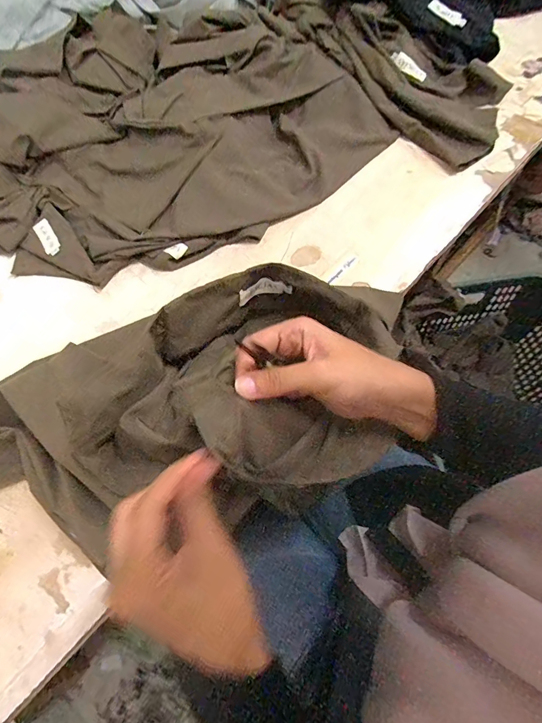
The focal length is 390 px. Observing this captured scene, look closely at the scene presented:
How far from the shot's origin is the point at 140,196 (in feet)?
1.614

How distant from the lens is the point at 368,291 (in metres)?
0.452

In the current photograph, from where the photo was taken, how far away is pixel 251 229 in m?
0.493

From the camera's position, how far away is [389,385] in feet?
0.936

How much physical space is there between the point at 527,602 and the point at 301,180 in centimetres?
49.2

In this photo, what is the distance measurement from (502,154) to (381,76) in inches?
7.74

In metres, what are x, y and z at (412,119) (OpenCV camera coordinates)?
(0.188, -0.326, 0.567)

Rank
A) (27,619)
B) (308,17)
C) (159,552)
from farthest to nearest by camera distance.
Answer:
(308,17) > (27,619) > (159,552)

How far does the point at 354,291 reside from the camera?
1.472ft

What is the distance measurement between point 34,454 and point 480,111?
0.692 metres

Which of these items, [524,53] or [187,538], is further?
[524,53]

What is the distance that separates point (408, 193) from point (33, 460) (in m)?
0.530

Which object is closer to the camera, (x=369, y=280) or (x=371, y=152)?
(x=369, y=280)

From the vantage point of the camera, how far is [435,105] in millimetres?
578

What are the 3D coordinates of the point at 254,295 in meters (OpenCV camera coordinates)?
(-0.019, -0.064, 0.393)

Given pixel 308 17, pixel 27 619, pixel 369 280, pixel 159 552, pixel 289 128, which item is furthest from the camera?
pixel 308 17

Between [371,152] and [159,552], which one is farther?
[371,152]

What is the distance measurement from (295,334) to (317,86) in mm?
466

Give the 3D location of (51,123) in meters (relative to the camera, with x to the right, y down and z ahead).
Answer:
(-0.299, -0.320, 0.524)

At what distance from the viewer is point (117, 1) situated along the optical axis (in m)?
0.635

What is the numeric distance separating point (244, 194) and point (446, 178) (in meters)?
0.265

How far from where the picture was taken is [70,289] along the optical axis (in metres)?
0.457

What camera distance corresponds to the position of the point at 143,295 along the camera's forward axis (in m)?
0.458
